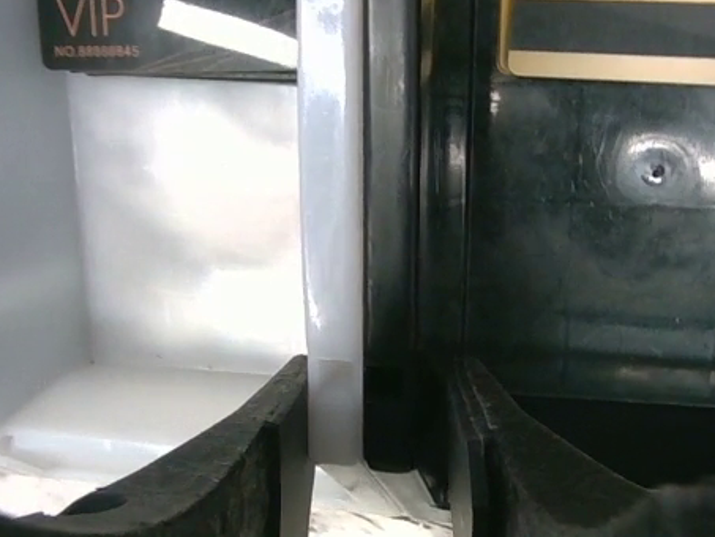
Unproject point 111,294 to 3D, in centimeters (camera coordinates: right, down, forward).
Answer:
(-7.7, 0.8, 22.3)

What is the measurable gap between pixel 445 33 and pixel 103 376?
14.3 cm

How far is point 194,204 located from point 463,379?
0.380ft

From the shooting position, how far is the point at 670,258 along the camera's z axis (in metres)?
0.181

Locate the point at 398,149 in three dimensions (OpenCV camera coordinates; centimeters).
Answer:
(0.8, -2.1, 12.3)

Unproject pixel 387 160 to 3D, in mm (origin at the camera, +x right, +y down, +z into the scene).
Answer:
(6, -19, 124)

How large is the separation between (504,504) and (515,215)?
0.126 metres

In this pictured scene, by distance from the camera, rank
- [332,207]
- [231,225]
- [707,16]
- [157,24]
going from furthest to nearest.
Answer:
[231,225]
[157,24]
[707,16]
[332,207]

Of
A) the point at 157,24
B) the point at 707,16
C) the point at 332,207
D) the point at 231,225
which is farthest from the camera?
the point at 231,225

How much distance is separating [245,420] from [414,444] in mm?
41

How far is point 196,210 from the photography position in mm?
210

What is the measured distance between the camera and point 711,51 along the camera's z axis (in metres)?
0.166

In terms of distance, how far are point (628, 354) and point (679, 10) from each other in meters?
0.092

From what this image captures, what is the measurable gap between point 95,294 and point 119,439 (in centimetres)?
6.0

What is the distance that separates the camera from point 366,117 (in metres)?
0.122

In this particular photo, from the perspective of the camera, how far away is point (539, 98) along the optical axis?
178 mm

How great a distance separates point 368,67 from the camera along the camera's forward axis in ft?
0.395

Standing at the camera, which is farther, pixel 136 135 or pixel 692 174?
pixel 136 135

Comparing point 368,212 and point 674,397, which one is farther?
point 674,397

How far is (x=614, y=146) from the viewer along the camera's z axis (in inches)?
7.02

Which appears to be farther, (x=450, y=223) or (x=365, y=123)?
(x=450, y=223)

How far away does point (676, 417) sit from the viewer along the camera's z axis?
18.4 centimetres

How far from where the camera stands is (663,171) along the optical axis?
177 millimetres
